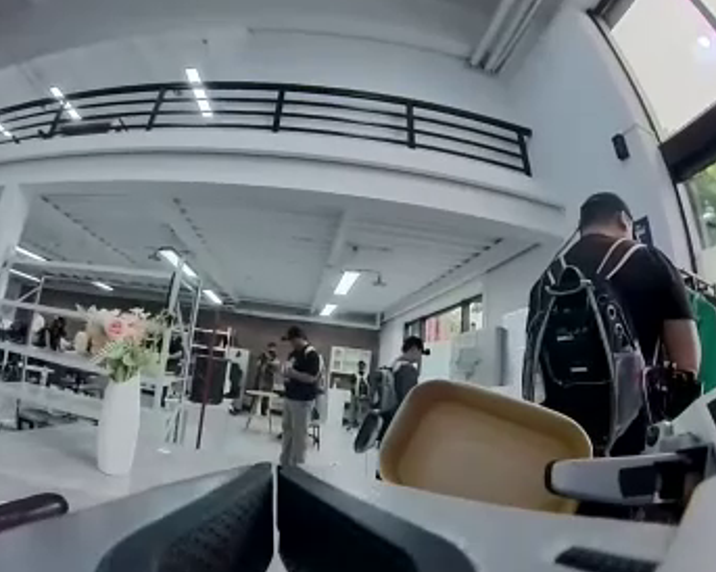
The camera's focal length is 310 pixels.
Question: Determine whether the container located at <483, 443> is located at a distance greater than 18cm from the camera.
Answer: Yep

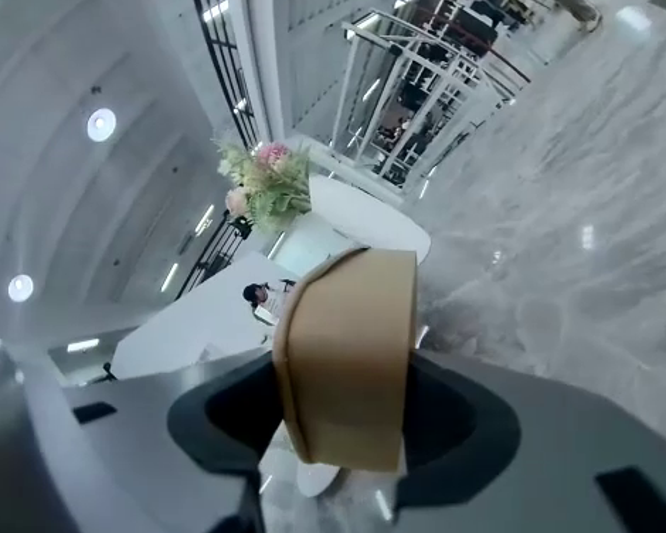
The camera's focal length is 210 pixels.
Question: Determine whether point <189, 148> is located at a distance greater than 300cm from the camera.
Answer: Yep

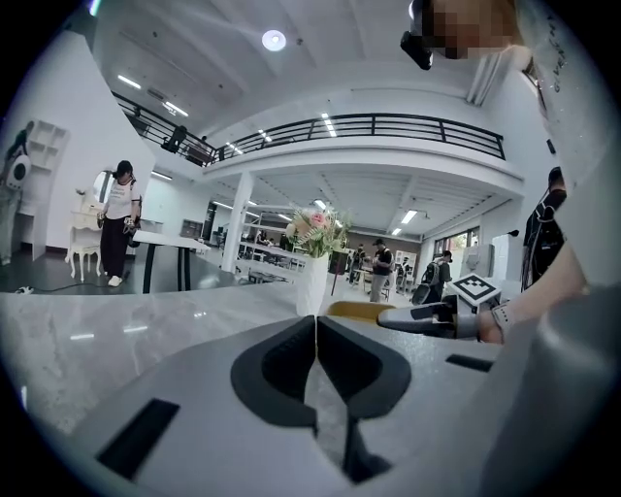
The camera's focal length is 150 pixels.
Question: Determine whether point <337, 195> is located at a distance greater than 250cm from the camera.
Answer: Yep

